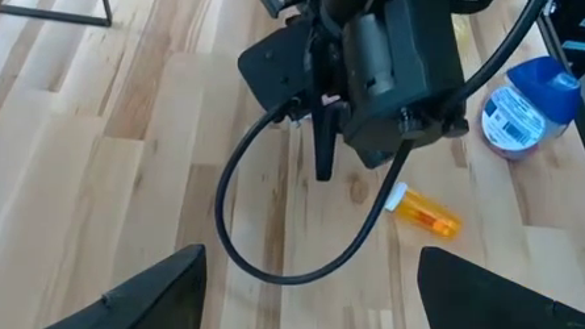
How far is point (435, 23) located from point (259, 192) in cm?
21.2

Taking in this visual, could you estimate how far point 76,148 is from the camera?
0.376m

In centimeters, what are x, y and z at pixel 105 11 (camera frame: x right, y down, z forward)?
(-19.9, -16.2, 45.8)

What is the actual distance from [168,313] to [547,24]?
65.1cm

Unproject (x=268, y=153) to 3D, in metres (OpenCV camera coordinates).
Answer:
(-0.023, -0.010, 0.402)

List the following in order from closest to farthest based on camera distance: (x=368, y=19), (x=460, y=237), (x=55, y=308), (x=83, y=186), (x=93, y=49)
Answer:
(x=368, y=19) → (x=55, y=308) → (x=83, y=186) → (x=460, y=237) → (x=93, y=49)

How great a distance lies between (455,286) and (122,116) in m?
0.376

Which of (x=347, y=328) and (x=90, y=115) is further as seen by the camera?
(x=90, y=115)

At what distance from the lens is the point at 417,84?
211 mm

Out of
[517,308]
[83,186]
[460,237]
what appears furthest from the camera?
[460,237]

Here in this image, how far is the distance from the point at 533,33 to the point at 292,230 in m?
0.432

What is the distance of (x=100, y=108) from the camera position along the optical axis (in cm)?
40.3

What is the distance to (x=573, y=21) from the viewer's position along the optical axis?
2.306 ft

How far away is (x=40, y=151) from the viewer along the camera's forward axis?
1.209 feet

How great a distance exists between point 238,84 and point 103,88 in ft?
0.435

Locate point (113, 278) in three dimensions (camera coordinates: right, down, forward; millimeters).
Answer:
(-138, 88, 319)

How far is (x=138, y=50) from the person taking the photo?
17.75 inches

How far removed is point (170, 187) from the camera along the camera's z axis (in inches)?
14.49

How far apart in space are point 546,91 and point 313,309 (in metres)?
0.273

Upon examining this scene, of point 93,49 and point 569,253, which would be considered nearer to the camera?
point 569,253

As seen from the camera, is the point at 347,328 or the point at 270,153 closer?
the point at 347,328

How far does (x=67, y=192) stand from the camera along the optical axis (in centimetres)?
35.1

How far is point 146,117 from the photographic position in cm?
40.5
